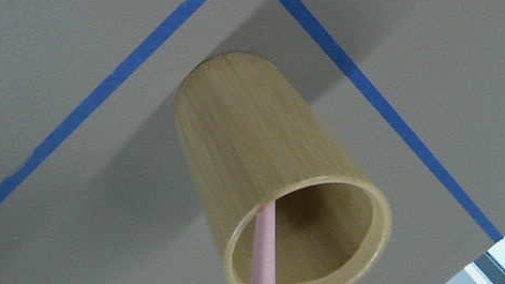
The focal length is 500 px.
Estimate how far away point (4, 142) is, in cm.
30.2
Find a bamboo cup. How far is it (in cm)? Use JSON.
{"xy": [258, 148], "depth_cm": 22.7}
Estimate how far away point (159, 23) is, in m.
0.292
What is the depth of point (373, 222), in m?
0.234
